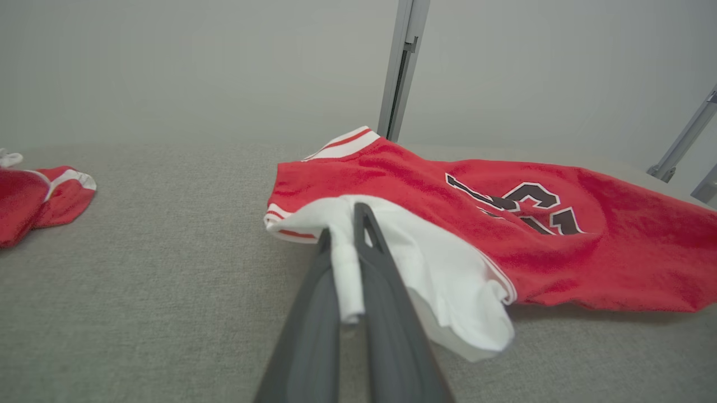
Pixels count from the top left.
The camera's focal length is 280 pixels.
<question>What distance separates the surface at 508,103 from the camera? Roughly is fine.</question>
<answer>Somewhere near 741 mm.</answer>
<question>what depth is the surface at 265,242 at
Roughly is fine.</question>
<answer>It's roughly 223 mm from the lens.</answer>
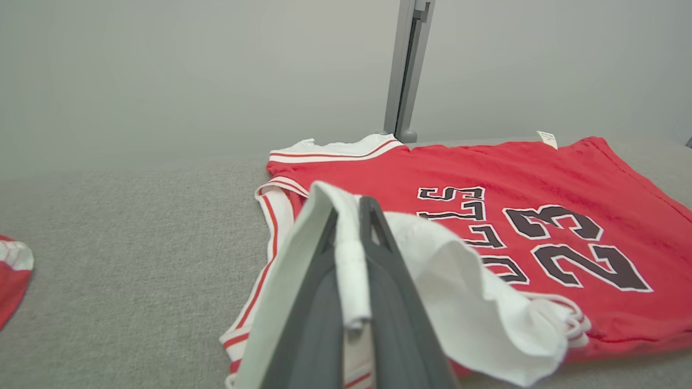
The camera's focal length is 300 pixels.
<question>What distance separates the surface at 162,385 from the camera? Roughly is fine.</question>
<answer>Somewhere near 159 mm.</answer>
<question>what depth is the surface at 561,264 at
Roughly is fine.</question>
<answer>It's roughly 220 mm from the lens.</answer>
